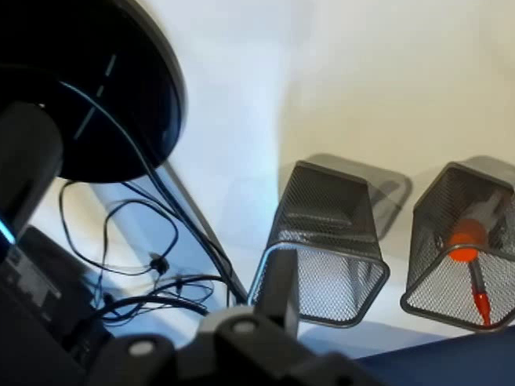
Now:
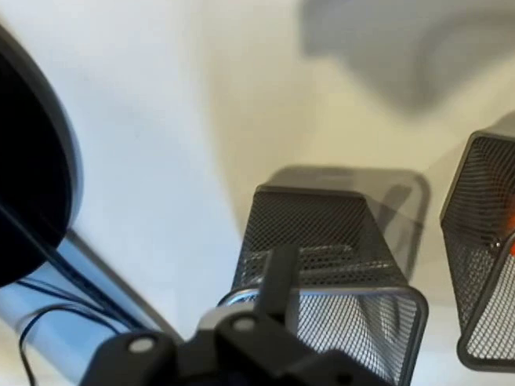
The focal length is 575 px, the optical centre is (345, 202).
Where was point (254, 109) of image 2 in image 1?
[311, 115]
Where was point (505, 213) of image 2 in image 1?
[453, 226]
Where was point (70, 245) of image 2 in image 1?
[162, 166]
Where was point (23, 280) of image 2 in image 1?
[125, 182]
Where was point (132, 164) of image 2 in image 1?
[219, 128]
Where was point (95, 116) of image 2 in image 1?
[205, 95]
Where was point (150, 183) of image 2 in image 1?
[227, 142]
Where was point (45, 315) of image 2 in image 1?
[129, 204]
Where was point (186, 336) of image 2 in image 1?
[220, 239]
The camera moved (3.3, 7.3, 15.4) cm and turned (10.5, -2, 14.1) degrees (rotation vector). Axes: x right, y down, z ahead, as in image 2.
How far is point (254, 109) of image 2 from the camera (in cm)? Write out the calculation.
Match in image 1: (311, 115)
Lens distortion: small
With the camera's turn undone = (311, 115) rotated by (-10.5, 2, -14.1) degrees = (324, 228)
Parallax in y = 228 − 109 = 119 px
Pixels from centre = 228 − 202 = 26 px
Depth = (focal length × move down − pixels from centre × move ahead) / parallax = (575 × 7.3 − 26 × 15.4) / 119 = (4197.5 − 400.4) / 119 = 3797.1 / 119 = 31.9 cm
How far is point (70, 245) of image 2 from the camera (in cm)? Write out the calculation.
Match in image 1: (162, 166)
Lens distortion: small
With the camera's turn undone = (162, 166) rotated by (-10.5, 2, -14.1) degrees = (191, 314)
Parallax in x = 191 − 70 = 121 px
Pixels from centre = 191 − 345 = -154 px
Depth = (focal length × move right − pixels from centre × move ahead) / parallax = (575 × 3.3 − (-154) × 15.4) / 121 = (1897.5 − (-2371.6)) / 121 = 4269.1 / 121 = 35.3 cm
